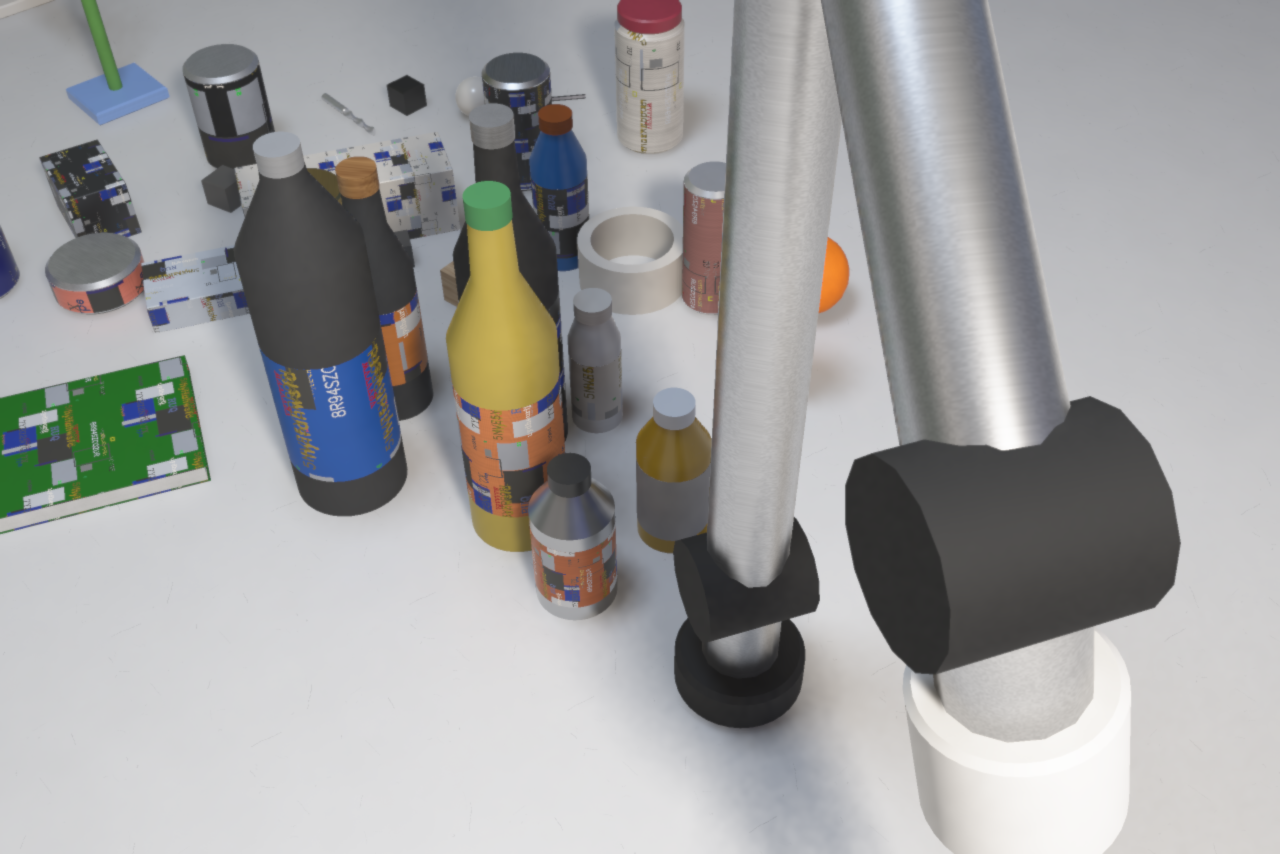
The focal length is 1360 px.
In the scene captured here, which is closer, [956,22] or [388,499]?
[956,22]

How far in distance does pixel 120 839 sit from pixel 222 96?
2.468 feet

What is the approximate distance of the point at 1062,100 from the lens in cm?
148.5

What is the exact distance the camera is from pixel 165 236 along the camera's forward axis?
4.344 ft

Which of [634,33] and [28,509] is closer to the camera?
[28,509]

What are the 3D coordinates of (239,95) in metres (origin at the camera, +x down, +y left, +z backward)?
(-0.326, 0.394, -1.339)

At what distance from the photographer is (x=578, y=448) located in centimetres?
111.4

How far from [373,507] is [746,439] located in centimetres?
41.8

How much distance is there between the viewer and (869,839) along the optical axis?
864mm

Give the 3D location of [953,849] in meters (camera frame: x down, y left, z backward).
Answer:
(0.150, -0.111, -0.483)

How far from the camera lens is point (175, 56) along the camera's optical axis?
1570 millimetres

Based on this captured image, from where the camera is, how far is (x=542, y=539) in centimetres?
93.7

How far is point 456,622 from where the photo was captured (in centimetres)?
98.9

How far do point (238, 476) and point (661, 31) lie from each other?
0.589 metres

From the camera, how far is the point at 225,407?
1152mm

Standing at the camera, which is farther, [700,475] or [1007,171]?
[700,475]

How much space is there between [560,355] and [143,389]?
14.47 inches

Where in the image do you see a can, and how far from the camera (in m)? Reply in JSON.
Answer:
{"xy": [96, 273], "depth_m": 1.227}
